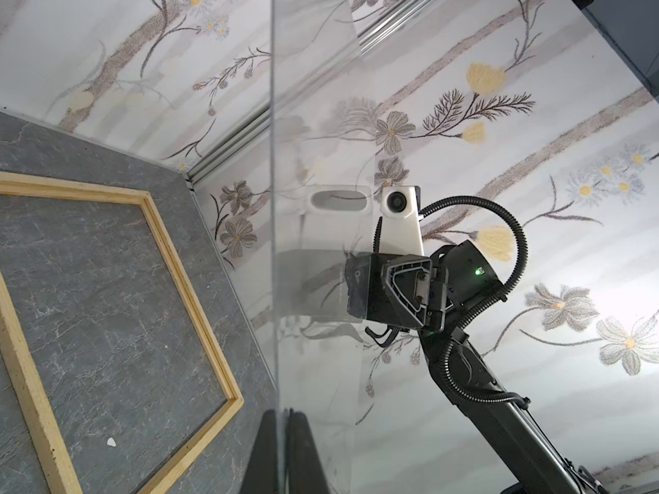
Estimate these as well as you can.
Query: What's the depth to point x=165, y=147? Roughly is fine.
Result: 32 in
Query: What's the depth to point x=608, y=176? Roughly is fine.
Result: 30 in
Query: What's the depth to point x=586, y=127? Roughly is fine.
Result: 30 in
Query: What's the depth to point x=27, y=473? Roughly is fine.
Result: 12 in
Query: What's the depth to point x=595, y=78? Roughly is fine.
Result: 30 in
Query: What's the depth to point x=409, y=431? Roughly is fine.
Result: 33 in
